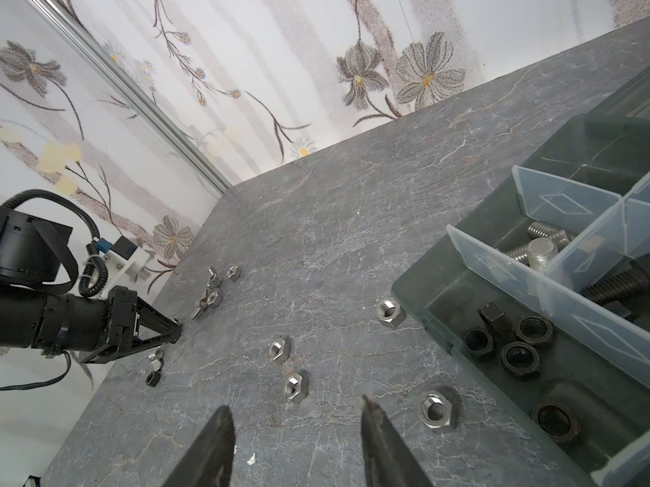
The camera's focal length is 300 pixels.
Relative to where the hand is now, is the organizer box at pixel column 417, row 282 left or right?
right
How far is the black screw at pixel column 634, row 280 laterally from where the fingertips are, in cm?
right by 20.5 cm
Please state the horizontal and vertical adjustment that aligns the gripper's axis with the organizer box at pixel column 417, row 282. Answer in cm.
right by 10.5 cm, down by 4.7 cm
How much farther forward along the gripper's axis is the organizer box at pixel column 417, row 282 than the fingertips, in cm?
~15.0 cm
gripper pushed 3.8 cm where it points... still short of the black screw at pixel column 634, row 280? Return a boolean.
true
